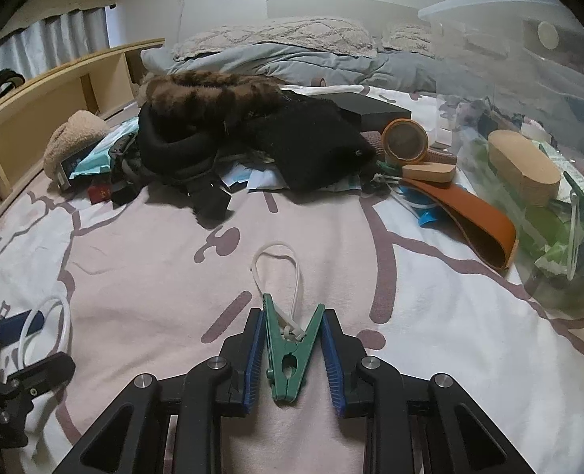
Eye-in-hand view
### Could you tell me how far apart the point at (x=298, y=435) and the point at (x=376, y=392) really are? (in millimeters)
My estimate is 42 mm.

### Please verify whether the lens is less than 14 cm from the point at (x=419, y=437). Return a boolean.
true

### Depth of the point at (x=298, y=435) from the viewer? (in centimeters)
7.5 cm, roughly.

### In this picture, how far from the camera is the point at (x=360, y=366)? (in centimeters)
7.4 cm or so.

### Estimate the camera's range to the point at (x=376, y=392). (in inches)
Close to 2.4 in.

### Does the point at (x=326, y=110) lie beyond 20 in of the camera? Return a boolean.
false

